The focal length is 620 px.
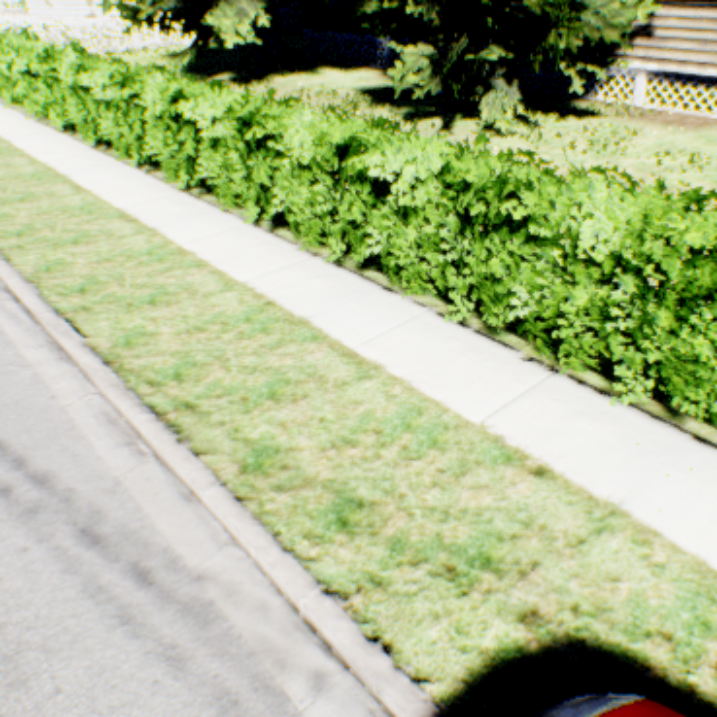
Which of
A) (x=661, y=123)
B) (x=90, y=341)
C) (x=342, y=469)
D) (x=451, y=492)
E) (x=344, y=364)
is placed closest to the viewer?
(x=451, y=492)

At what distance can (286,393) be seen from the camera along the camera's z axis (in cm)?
601

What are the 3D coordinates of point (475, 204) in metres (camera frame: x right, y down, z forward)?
(1.19, -1.55, 6.12)

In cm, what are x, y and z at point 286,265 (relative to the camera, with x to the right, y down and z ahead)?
(-93, -126, 845)

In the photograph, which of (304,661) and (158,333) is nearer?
(304,661)

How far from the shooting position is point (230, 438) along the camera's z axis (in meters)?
5.54

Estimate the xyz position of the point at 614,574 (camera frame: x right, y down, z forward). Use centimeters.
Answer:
(170, 142, 399)

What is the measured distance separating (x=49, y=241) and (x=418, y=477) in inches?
292

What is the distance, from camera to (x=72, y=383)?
21.9 feet

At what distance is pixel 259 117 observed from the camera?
863cm

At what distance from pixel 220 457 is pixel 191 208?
6.39 m

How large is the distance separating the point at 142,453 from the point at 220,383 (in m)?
0.97

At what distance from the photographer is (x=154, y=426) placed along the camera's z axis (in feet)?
18.9

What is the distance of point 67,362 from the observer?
7038 mm

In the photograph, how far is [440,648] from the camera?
12.2ft

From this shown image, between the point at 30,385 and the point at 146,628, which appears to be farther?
the point at 30,385

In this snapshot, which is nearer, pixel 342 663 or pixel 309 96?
pixel 342 663

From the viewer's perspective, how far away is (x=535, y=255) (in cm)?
591

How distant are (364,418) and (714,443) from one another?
2.97 metres

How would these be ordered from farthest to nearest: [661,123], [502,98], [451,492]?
1. [502,98]
2. [661,123]
3. [451,492]

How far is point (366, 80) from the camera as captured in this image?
811 inches

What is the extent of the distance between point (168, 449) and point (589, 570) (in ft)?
11.5

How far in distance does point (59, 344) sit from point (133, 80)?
21.0 feet
